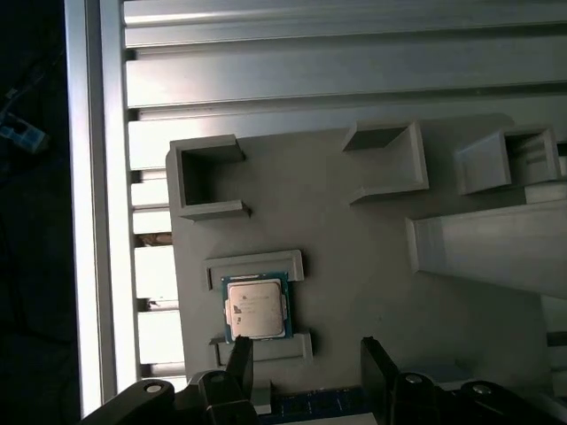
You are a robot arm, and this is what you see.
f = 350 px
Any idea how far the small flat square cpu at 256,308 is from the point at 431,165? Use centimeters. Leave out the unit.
13.5
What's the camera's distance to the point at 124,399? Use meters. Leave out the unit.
0.092
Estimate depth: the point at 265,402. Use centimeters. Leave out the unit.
18.7
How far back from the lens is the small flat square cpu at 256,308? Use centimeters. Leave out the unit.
19.5
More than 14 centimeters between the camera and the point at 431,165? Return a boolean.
true
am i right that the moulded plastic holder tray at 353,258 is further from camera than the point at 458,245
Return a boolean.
true
